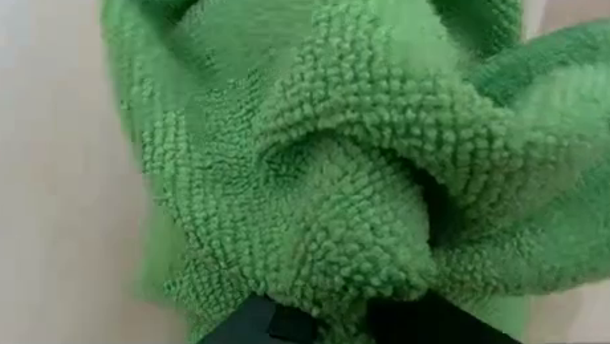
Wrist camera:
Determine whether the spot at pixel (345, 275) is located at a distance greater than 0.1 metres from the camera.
No
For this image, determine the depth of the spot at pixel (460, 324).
Close to 0.063 metres.
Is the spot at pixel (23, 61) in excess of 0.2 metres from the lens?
No
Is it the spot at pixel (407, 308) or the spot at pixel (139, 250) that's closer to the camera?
The closer one is the spot at pixel (407, 308).
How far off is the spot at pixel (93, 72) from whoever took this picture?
It's 0.130 metres away.
